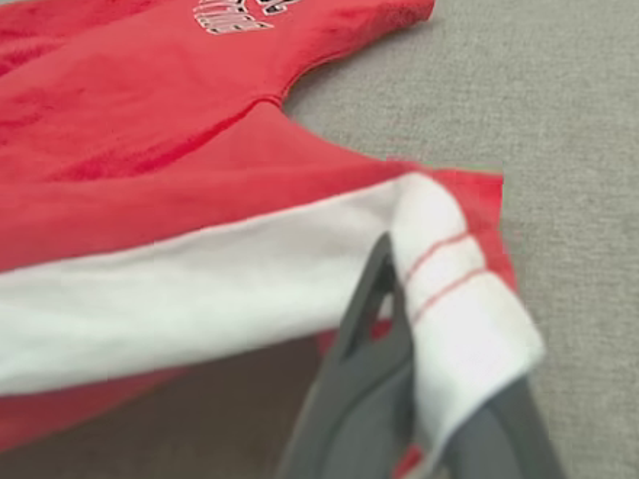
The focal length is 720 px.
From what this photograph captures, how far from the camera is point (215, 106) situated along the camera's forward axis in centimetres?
25.4

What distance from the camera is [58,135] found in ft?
0.832

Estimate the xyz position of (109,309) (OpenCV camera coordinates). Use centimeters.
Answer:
(-3.4, 1.1, 12.5)

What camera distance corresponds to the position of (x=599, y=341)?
0.172 meters

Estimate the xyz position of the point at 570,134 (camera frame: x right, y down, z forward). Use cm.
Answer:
(8.5, -3.6, 23.2)

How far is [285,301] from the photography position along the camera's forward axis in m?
0.114

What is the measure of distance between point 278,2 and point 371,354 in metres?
0.256

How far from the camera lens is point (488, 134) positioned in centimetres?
24.0

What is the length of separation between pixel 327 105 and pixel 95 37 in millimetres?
100

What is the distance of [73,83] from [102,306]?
169 millimetres

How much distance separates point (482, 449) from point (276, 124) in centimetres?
17.8

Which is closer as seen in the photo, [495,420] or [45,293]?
[495,420]

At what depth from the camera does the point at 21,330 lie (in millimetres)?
130

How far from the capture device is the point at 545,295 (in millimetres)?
186

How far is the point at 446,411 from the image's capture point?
7.1 centimetres

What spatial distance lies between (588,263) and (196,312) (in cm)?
11.9

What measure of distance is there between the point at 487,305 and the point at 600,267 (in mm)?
123

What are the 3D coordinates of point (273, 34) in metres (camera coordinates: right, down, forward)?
(-0.018, -0.083, 0.288)

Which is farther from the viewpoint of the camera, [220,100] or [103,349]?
[220,100]

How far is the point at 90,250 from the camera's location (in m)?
0.133

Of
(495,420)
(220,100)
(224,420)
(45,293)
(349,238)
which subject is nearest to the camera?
(495,420)

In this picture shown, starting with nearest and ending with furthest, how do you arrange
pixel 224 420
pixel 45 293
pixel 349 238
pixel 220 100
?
pixel 349 238
pixel 45 293
pixel 224 420
pixel 220 100

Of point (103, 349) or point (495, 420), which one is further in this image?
point (103, 349)
